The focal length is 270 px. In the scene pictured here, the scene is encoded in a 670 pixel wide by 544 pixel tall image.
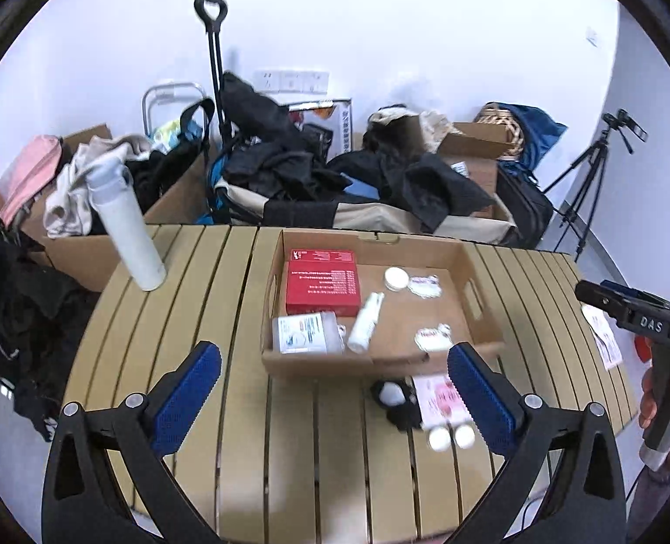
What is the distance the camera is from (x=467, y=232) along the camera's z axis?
1.909 feet

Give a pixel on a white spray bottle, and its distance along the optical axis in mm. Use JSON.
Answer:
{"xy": [366, 321], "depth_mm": 359}

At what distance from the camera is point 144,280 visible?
367 millimetres

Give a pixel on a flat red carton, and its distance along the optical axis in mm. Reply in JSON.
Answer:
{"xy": [322, 281], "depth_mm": 386}

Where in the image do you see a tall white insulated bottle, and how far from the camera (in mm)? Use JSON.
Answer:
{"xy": [128, 225], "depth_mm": 294}

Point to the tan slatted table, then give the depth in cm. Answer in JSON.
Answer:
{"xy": [183, 294], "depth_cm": 38.9}

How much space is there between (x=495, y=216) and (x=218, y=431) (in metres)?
0.811

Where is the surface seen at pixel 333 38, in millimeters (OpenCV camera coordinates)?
(-3, -751, 625)

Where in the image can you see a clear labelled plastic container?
[306, 334]

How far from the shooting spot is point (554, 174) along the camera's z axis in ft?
3.056

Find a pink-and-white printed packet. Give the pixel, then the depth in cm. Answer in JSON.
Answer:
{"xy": [439, 398], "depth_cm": 30.1}

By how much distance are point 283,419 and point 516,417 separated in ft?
0.959

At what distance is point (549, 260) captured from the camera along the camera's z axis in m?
0.550

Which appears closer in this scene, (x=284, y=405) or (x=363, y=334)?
(x=284, y=405)

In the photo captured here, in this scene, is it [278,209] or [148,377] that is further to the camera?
[278,209]

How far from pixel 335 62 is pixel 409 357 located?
0.886 m

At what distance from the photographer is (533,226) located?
0.534 metres

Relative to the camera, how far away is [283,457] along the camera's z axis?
0.256 m

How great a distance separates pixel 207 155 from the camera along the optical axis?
745mm

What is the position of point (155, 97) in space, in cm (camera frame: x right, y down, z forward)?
(-67.4, -65.4, 68.4)

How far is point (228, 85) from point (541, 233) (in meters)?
0.909

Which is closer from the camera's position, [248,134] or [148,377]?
[148,377]

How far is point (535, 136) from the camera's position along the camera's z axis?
66.9 centimetres
